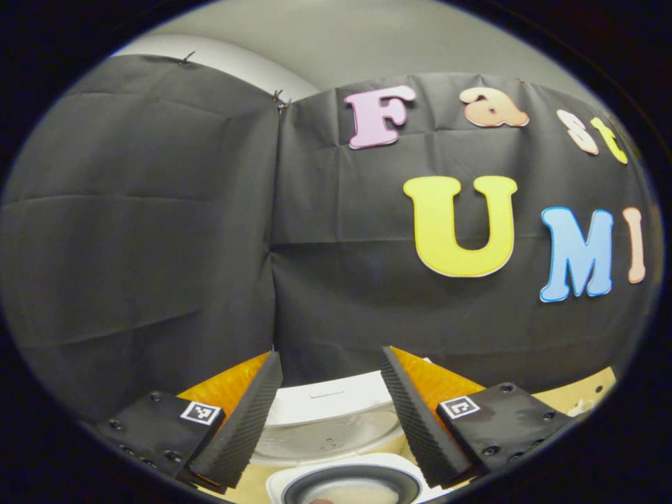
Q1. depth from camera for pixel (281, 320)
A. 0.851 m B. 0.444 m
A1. A

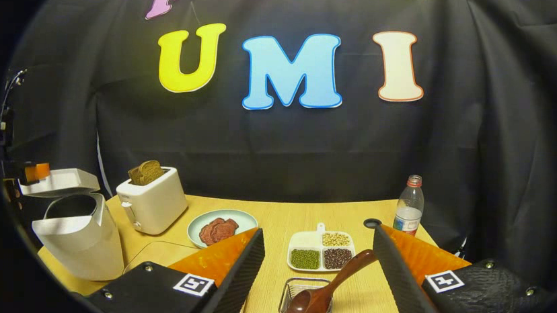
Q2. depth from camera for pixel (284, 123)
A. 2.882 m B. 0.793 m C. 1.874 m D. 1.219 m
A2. B

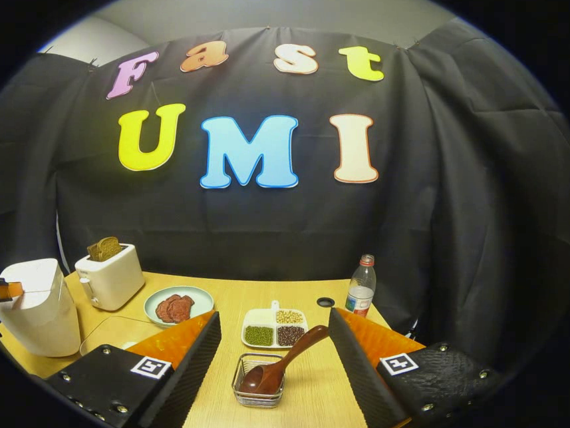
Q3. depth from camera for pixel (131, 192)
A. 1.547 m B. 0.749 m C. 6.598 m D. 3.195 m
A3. B

